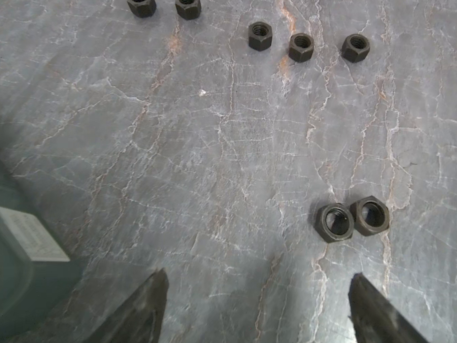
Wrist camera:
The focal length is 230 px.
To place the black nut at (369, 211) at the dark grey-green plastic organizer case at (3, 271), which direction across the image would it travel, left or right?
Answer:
left
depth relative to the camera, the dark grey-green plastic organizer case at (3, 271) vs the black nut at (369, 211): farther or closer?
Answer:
closer
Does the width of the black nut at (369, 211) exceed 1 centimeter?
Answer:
yes
